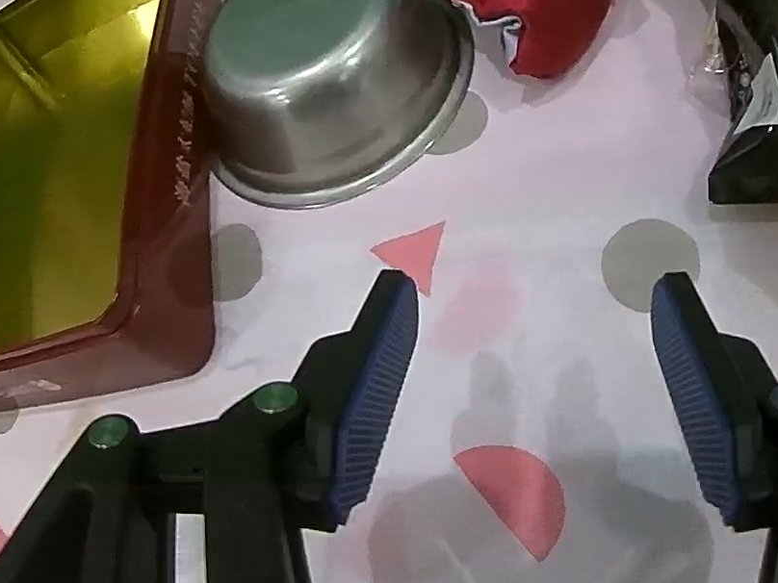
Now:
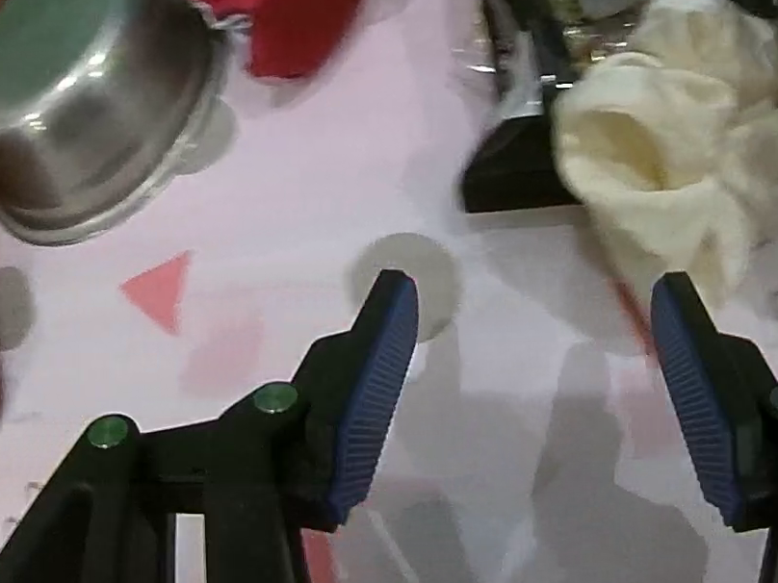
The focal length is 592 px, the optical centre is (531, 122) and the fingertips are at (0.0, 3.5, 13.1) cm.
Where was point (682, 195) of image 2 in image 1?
out of view
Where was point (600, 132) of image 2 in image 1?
out of view
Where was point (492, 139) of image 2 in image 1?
[736, 144]
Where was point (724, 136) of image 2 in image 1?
out of view
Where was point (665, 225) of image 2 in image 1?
out of view
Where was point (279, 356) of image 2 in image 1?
[536, 322]
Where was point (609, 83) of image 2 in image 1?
out of view
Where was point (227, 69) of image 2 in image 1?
[475, 66]
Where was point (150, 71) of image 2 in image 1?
[404, 60]
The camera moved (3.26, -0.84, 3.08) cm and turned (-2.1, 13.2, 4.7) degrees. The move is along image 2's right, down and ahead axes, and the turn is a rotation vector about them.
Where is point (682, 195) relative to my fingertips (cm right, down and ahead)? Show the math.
Same point in image 1: out of view, so can't triangulate
Depth ~ 12.6 cm
Right of the camera = (x - centre x) * depth / focal length = (682 - 531) * 12.6 / 592 = 3.2 cm
Down from the camera = (y - centre y) * depth / focal length = (195 - 122) * 12.6 / 592 = 1.6 cm
Offset = (right, down, depth) - fingertips = (3.2, 1.6, 12.6) - (0.0, 3.5, 13.1) = (3.2, -1.9, -0.5) cm
Would the fingertips close on that exact spot? no
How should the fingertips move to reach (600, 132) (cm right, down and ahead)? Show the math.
Same point in image 1: out of view, so can't triangulate
Depth ~ 12.6 cm
Right of the camera = (x - centre x) * depth / focal length = (600 - 531) * 12.6 / 592 = 1.5 cm
Down from the camera = (y - centre y) * depth / focal length = (132 - 122) * 12.6 / 592 = 0.2 cm
Offset = (right, down, depth) - fingertips = (1.5, 0.2, 12.6) - (0.0, 3.5, 13.1) = (1.5, -3.3, -0.5) cm
Would the fingertips close on that exact spot? no
